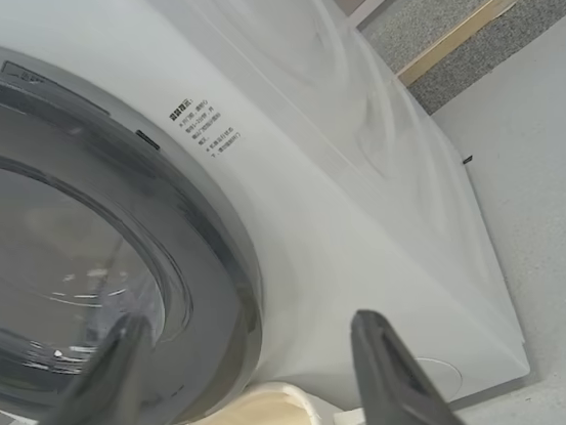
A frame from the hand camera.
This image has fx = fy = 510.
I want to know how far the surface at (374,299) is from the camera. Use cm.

47.7 cm from the camera.

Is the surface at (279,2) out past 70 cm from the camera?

no

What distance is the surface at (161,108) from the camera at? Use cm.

36.7 cm, roughly.

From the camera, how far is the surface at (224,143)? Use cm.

38.1 cm, roughly.

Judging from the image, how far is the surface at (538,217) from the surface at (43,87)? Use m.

Looks like 0.644 m.

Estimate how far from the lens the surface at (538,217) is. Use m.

It's roughly 0.714 m from the lens.

